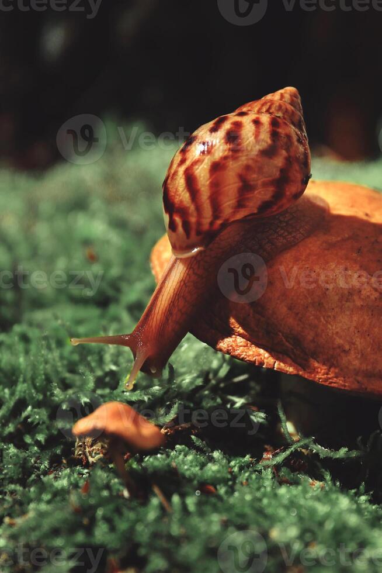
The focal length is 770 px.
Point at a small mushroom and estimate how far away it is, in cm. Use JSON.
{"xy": [121, 433], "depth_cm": 18.2}
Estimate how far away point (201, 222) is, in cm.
20.0
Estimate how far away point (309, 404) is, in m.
0.23
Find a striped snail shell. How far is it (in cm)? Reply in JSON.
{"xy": [236, 170], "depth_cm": 19.7}
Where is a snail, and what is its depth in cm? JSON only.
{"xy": [225, 216], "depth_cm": 20.1}
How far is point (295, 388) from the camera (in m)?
0.23
